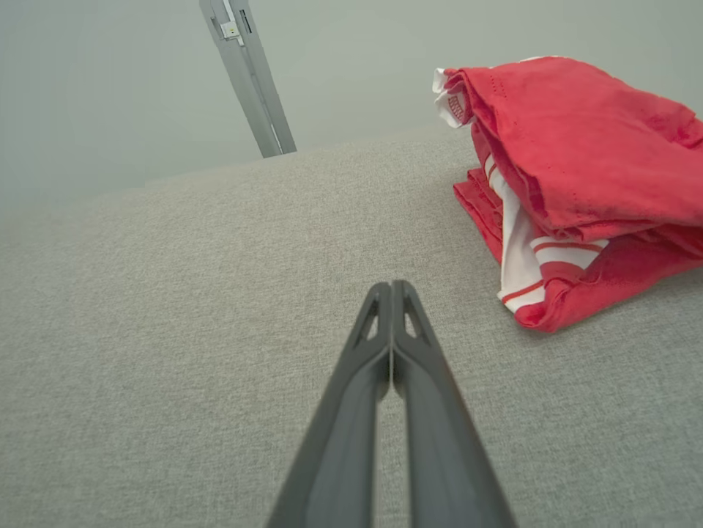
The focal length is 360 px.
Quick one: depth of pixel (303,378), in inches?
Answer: Roughly 7.5 inches.
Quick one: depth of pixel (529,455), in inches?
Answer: Roughly 5.6 inches.
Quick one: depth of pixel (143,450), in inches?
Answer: Roughly 7.2 inches.
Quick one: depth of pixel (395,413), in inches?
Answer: Roughly 6.6 inches.
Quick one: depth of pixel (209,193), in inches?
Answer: Roughly 15.1 inches.
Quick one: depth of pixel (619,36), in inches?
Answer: Roughly 24.4 inches.
